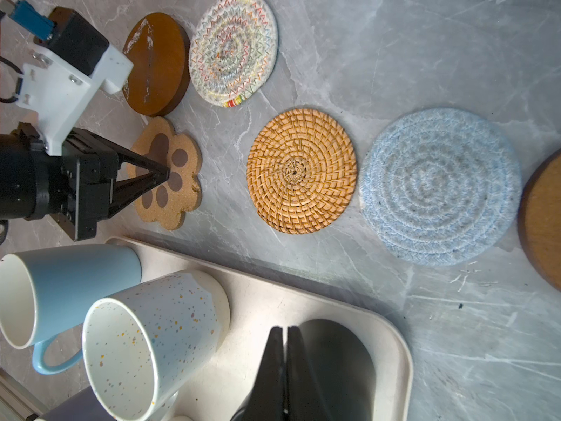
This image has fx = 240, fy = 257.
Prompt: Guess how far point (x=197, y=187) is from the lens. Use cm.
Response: 26.7 cm

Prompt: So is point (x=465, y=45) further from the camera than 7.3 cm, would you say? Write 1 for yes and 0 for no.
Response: 1

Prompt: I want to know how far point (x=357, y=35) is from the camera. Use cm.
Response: 19.2 cm

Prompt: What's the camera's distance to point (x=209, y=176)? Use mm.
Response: 264 mm

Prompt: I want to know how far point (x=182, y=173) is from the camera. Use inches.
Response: 10.7 in

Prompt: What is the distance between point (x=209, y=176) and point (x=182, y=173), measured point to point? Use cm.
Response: 3.6 cm

